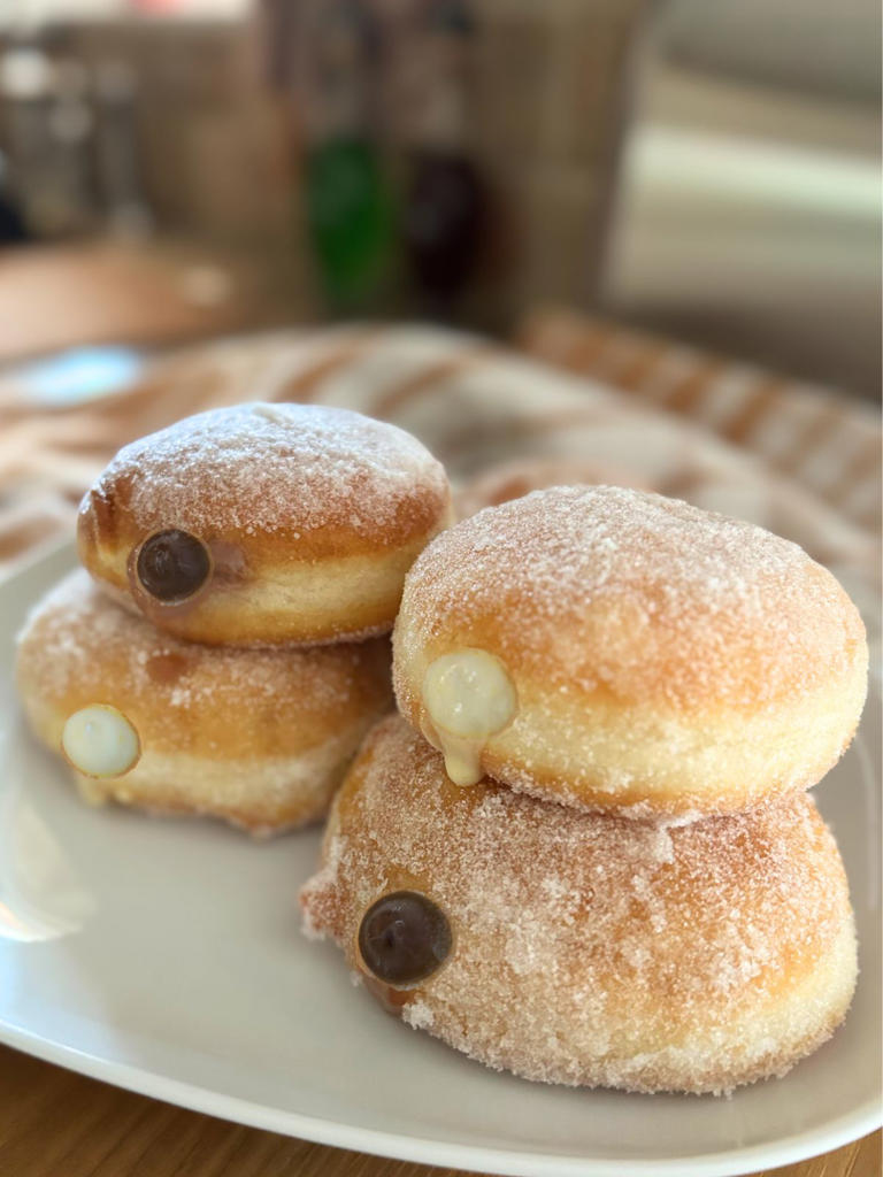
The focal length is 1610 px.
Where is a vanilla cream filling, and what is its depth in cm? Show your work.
Position in the image: (467, 708)
Edge pixels: (458, 784), (473, 649)
Size in pixels = sqrt((473 - 458)**2 + (784 - 649)**2) = 136 px
Real size ~ 2.4 cm
Depth = focal length * real size / size in pixels = 1610 * 2.4 / 136 = 28.4 cm
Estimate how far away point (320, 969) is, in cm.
31.9
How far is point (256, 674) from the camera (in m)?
0.35
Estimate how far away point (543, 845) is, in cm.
29.4
